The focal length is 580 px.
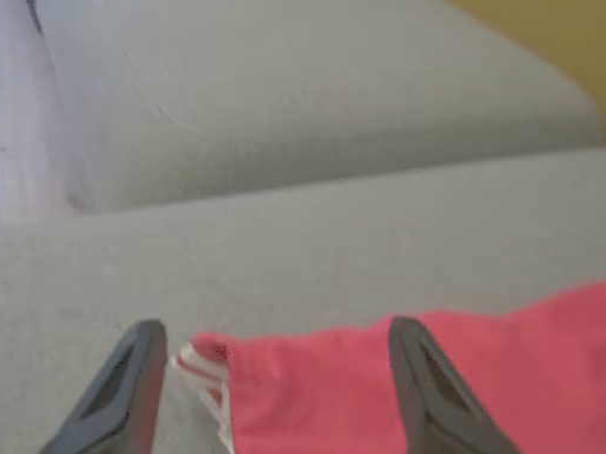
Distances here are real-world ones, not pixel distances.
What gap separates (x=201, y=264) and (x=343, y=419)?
0.437 ft

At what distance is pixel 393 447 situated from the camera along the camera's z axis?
7.44 inches

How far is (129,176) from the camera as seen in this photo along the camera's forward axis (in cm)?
56.3

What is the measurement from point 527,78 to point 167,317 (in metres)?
0.585

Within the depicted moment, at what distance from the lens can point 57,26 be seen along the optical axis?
37.05 inches

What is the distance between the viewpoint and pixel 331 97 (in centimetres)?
57.2

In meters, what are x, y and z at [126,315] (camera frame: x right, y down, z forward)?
(-0.081, 0.041, 0.258)

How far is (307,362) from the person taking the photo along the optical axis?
0.201 metres

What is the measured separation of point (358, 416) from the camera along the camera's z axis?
0.637ft

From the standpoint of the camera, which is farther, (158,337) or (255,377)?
(255,377)

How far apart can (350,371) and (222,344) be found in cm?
4.6

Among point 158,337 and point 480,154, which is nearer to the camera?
point 158,337

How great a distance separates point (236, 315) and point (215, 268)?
0.040 m

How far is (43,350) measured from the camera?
0.235 m

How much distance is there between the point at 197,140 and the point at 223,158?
0.094ft

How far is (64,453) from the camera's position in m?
0.071

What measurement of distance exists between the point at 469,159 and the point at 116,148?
0.360 metres

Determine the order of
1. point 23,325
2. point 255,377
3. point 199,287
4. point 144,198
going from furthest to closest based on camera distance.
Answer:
point 144,198 > point 199,287 > point 23,325 > point 255,377

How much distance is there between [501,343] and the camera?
23.0cm

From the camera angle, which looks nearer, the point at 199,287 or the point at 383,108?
the point at 199,287

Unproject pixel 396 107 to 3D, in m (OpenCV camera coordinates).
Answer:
(0.091, -0.116, 0.593)

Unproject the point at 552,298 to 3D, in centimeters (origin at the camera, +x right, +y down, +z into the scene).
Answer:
(12.0, 3.5, 28.4)

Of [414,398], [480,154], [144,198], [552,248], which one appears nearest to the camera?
[414,398]
